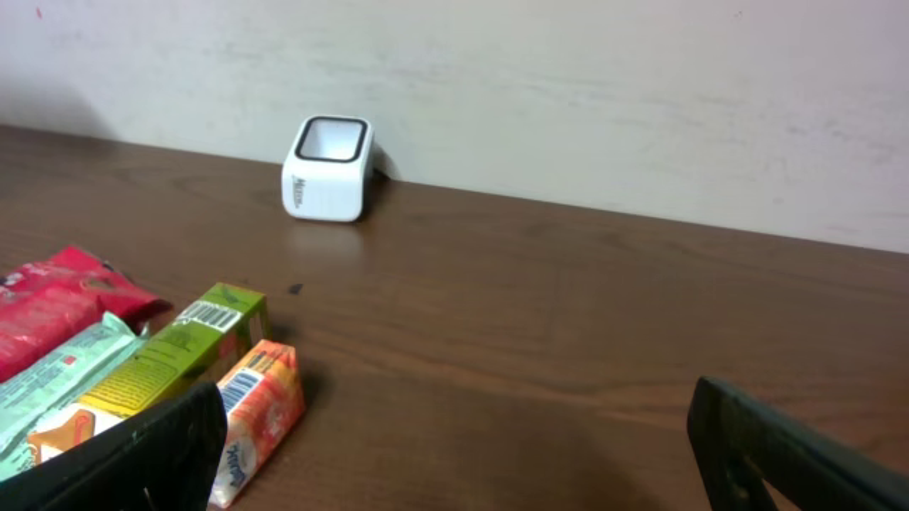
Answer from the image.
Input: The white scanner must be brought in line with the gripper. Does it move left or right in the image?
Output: right
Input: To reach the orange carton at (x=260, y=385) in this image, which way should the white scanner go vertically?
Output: down
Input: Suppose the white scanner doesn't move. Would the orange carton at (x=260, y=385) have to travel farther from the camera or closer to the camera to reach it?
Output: farther
